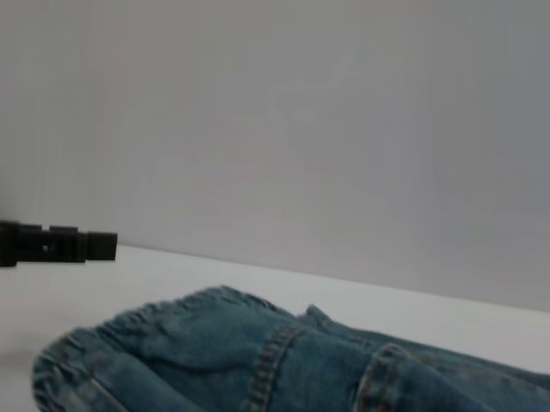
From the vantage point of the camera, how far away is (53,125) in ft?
2.075

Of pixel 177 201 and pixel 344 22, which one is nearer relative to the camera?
pixel 344 22

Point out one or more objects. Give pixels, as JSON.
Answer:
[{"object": "shorts", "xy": [258, 360]}]

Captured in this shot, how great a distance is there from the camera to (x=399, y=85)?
14.81 inches

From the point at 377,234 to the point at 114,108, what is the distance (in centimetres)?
32.2

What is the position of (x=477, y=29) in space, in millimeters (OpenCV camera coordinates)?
(125, -114, 334)

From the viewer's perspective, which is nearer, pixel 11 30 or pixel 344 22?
pixel 344 22

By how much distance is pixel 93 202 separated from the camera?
648mm

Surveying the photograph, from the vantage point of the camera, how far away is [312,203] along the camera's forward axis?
1.502 feet

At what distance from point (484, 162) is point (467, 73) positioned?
61 mm

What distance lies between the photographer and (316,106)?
0.423 m

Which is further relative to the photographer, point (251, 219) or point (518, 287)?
point (251, 219)

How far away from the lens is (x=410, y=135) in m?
0.383

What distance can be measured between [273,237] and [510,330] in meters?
0.225

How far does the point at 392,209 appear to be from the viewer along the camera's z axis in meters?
0.411

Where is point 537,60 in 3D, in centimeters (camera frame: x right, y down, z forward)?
(15.7, -9.1, 32.2)

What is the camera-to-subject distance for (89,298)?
19.03 inches

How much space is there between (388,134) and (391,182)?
1.49 inches
